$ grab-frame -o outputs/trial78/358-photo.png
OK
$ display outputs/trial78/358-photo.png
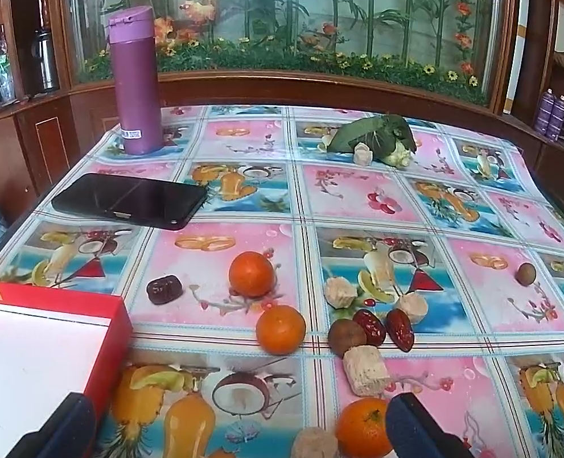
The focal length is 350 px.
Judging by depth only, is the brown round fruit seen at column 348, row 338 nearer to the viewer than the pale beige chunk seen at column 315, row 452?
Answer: Nope
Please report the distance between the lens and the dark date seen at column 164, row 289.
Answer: Around 239 millimetres.
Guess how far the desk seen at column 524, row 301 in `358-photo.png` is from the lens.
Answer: It's roughly 282 millimetres from the lens.
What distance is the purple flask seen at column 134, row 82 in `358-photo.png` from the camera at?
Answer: 428 millimetres or so.
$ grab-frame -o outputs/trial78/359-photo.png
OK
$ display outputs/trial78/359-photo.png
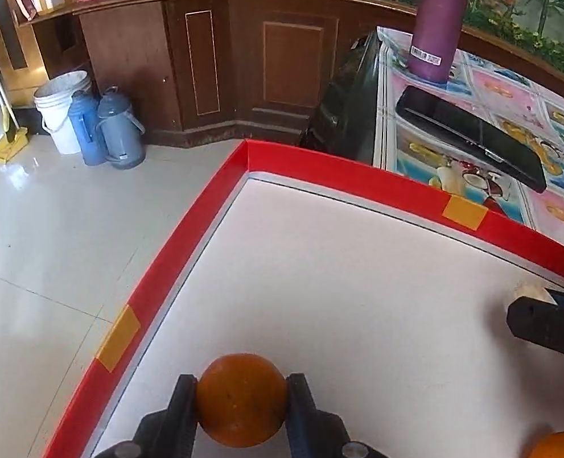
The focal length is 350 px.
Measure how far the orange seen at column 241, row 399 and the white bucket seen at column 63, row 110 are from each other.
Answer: 1717 millimetres or so.
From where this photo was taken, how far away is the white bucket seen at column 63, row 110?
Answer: Looks like 1348 millimetres.
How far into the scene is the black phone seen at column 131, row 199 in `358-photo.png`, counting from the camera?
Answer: Maybe 345 millimetres.
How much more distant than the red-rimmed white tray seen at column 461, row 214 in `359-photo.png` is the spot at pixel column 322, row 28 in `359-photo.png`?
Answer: My estimate is 976 millimetres.
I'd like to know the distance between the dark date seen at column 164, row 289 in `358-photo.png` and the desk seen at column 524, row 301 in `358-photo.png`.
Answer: Close to 331 millimetres.
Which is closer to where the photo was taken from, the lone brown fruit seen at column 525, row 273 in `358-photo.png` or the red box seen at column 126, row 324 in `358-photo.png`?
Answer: That would be the red box.
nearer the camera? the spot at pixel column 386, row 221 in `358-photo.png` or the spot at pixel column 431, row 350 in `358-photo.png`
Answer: The spot at pixel column 431, row 350 in `358-photo.png` is nearer the lens.
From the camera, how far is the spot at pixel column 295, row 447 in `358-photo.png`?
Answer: Roughly 151 millimetres from the viewpoint.
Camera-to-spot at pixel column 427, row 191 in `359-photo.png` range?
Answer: The depth is 187 millimetres.
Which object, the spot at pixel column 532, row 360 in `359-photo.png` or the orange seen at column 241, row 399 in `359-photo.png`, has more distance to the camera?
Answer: I'd go with the spot at pixel column 532, row 360 in `359-photo.png`.
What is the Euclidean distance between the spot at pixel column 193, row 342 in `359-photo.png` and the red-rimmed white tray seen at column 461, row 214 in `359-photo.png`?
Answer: About 162 millimetres, straight-line.
